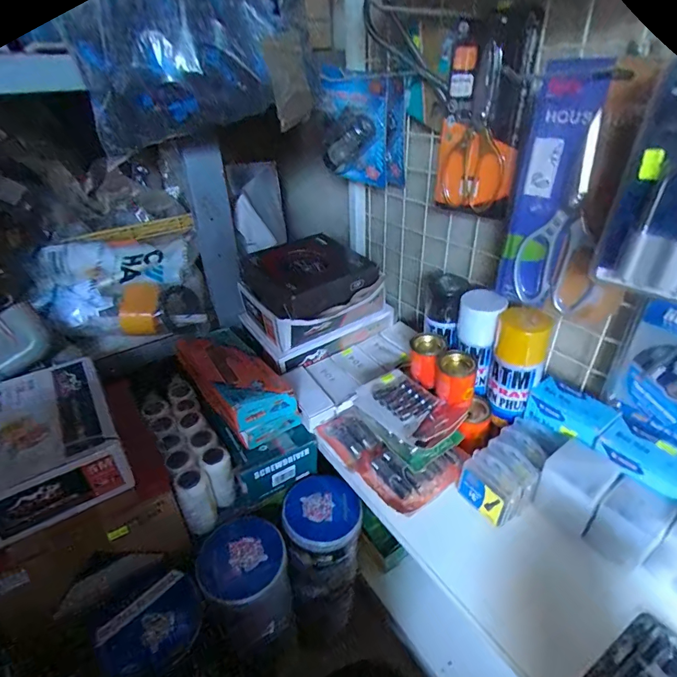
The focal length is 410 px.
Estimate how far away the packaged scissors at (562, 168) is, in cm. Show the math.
Edge pixels: (581, 59), (530, 305)
Actual span across the line of sight ≈ 28.0 cm
Apparent span = √((581 - 530)² + (305 - 59)²) = 251 px
Distance = focal length · actual span / apparent span = 410 · 28.0 / 251 = 45.7 cm
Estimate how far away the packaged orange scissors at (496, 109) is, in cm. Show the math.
Edge pixels: (511, 5), (475, 213)
Actual span across the line of sight ≈ 28.3 cm
Apparent span = √((511 - 475)² + (213 - 5)²) = 211 px
Distance = focal length · actual span / apparent span = 410 · 28.3 / 211 = 55.0 cm
